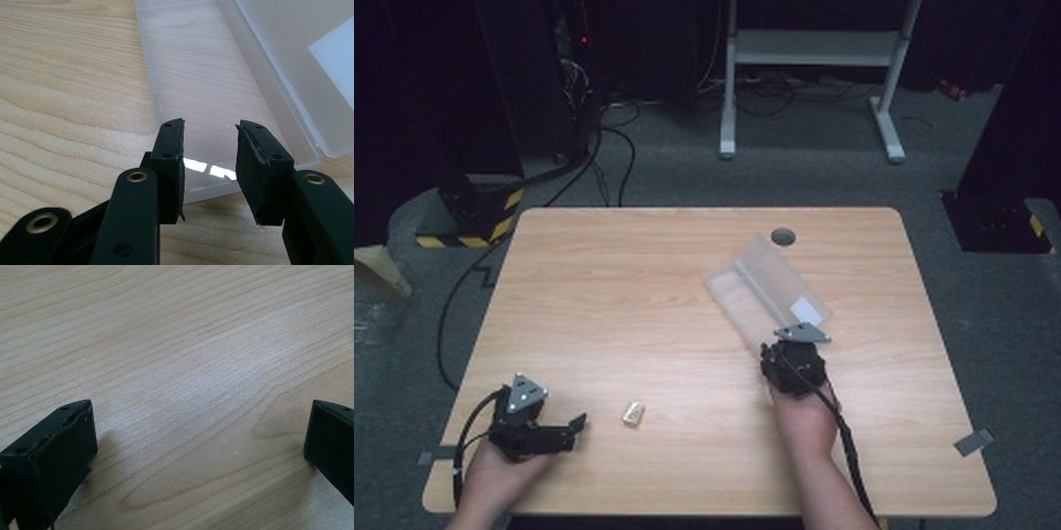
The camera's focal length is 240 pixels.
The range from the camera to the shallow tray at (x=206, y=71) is 6.5 inches.
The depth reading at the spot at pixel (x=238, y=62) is 6.6 inches.
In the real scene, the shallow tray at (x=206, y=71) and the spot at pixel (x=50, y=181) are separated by 4.5 inches, point to point.
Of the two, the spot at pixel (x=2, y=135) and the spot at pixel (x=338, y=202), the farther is the spot at pixel (x=2, y=135).
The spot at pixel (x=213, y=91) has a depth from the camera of 6.1 inches.
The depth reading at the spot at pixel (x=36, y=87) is 6.5 inches.
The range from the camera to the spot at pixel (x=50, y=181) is 5.1 inches.
